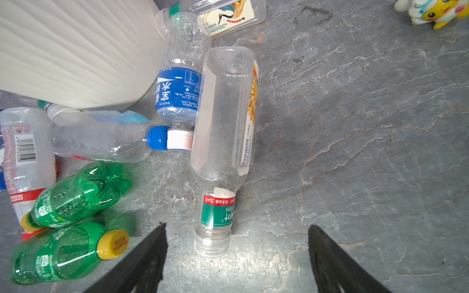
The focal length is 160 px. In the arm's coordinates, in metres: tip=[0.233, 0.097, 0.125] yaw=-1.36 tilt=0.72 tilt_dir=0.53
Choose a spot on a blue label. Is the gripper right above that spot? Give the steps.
Blue label: at (178, 90)
Spot straight below the gripper: (260, 204)
Gap right in the picture ≈ -0.080 m
Gap up in the picture ≈ 0.122 m
Picture right, in the arm's axes = (cos(yaw), sin(yaw)) = (cos(-1.36), sin(-1.36)) = (0.209, -0.978)
Picture up, in the arm's axes = (-sin(yaw), cos(yaw)) = (0.978, 0.209)
Move = gap right × picture right + gap up × picture up = -0.080 × (0.209, -0.978) + 0.122 × (0.978, 0.209) = (0.103, 0.104) m
Goal = tip + move = (0.233, 0.097) + (0.103, 0.104) = (0.336, 0.201) m
Distance to move = √(0.103² + 0.104²) = 0.146 m
Lined up (within 0.02 m)? 0.146 ≥ 0.02, so no
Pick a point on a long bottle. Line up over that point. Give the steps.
Long bottle: at (220, 155)
Spot straight below the gripper: (260, 204)
Gap right in the picture ≈ -0.029 m
Gap up in the picture ≈ 0.051 m
Picture right, in the arm's axes = (cos(yaw), sin(yaw)) = (cos(-1.36), sin(-1.36)) = (0.209, -0.978)
Picture up, in the arm's axes = (-sin(yaw), cos(yaw)) = (0.978, 0.209)
Move = gap right × picture right + gap up × picture up = -0.029 × (0.209, -0.978) + 0.051 × (0.978, 0.209) = (0.044, 0.039) m
Goal = tip + move = (0.233, 0.097) + (0.044, 0.039) = (0.277, 0.136) m
Distance to move = √(0.044² + 0.039²) = 0.059 m
Lined up already (within 0.02 m)? 0.059 ≥ 0.02, so no
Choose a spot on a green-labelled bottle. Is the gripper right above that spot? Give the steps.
Green-labelled bottle: at (62, 253)
Spot straight below the gripper: (260, 204)
Gap right in the picture ≈ -0.231 m
Gap up in the picture ≈ -0.051 m
Picture right, in the arm's axes = (cos(yaw), sin(yaw)) = (cos(-1.36), sin(-1.36)) = (0.209, -0.978)
Picture up, in the arm's axes = (-sin(yaw), cos(yaw)) = (0.978, 0.209)
Move = gap right × picture right + gap up × picture up = -0.231 × (0.209, -0.978) + (-0.051) × (0.978, 0.209) = (-0.098, 0.215) m
Goal = tip + move = (0.233, 0.097) + (-0.098, 0.215) = (0.135, 0.312) m
Distance to move = √((-0.098)² + 0.215²) = 0.236 m
Lined up (within 0.02 m)? 0.236 ≥ 0.02, so no
